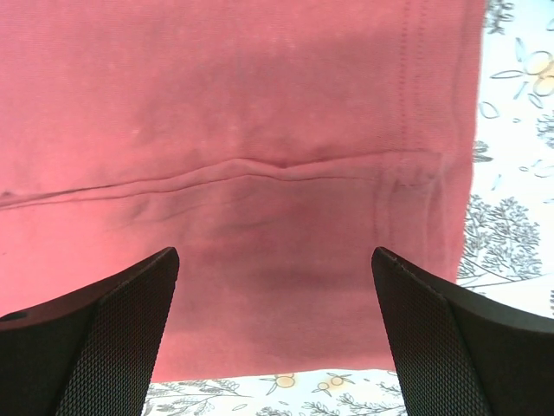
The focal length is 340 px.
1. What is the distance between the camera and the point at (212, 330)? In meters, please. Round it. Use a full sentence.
The scene depth at the point at (212, 330) is 0.19 meters.
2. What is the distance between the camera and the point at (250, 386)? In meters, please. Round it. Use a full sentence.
The scene depth at the point at (250, 386) is 0.20 meters.
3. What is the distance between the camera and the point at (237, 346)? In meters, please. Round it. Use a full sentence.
The scene depth at the point at (237, 346) is 0.19 meters.
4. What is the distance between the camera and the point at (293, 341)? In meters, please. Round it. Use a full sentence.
The scene depth at the point at (293, 341) is 0.19 meters.
